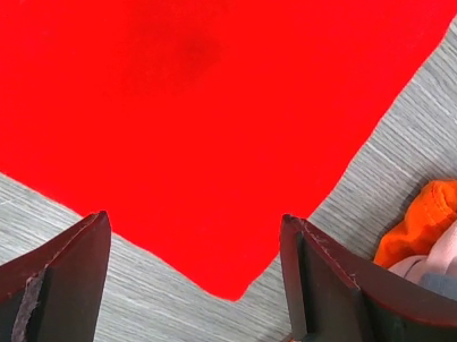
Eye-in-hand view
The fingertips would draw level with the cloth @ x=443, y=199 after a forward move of 5 cm.
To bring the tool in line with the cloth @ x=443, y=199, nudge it right.
